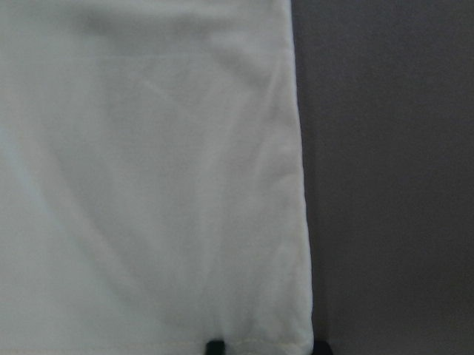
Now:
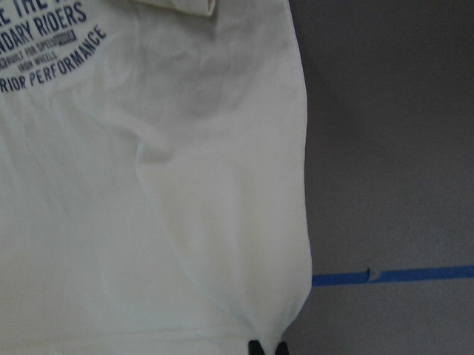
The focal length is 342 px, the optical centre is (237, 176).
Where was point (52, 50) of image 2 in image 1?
out of view
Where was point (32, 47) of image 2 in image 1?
out of view
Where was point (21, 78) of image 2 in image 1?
out of view
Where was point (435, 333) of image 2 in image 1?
out of view
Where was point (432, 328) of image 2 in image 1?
out of view
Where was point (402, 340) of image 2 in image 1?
out of view
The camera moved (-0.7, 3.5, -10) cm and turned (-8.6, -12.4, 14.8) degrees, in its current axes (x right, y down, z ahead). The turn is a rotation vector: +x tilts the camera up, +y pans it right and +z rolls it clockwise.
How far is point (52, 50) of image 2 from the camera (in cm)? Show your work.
In image 1: out of view, so can't triangulate
Depth ≈ 26.4 cm
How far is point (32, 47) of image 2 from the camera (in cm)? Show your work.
In image 1: out of view, so can't triangulate
Depth ≈ 26.6 cm
